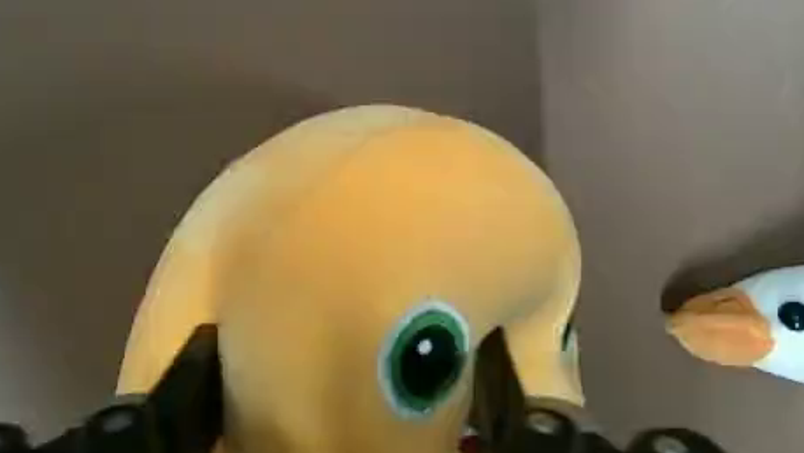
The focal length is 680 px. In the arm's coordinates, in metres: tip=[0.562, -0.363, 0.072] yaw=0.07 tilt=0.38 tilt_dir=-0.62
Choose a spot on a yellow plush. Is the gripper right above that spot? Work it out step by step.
Yellow plush: pixel (355, 253)
Spot straight below the gripper: (351, 356)
Gap right in the picture ~ -0.002 m
Gap up in the picture ~ 0.038 m
Picture right, in the arm's axes = (cos(yaw), sin(yaw)) = (cos(0.07), sin(0.07)) = (0.998, 0.070)
Picture up, in the arm's axes = (-sin(yaw), cos(yaw)) = (-0.070, 0.998)
Move = gap right * picture right + gap up * picture up = -0.002 * (0.998, 0.070) + 0.038 * (-0.070, 0.998) = (-0.005, 0.038) m
Goal = tip + move = (0.562, -0.363) + (-0.005, 0.038) = (0.557, -0.325) m
Distance to move = sqrt((-0.005)**2 + 0.038**2) = 0.038 m
Lined up (within 0.02 m)? 0.038 >= 0.02, so no
